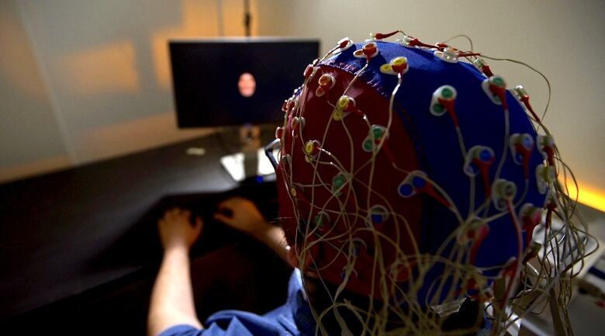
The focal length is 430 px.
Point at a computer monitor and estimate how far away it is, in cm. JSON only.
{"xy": [236, 78], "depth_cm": 146.4}
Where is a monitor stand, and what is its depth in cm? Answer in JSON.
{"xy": [248, 157], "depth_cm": 165.1}
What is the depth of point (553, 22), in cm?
105.6
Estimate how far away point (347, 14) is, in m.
1.527
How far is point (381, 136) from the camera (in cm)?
65.1
